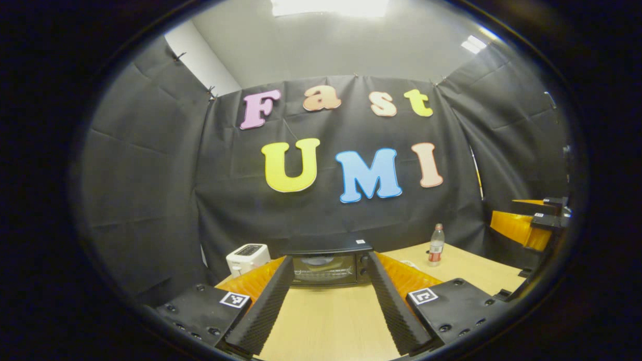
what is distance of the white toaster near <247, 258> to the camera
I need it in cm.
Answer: Estimated at 54.8 centimeters.
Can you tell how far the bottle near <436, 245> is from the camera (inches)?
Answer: It's about 20.7 inches away.
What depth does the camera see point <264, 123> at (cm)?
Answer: It's about 103.9 centimeters away.
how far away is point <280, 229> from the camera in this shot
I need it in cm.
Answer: Around 89.2 centimeters.
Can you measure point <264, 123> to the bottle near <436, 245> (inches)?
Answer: Close to 49.9 inches.
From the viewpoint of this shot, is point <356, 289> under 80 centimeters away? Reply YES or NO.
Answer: YES.
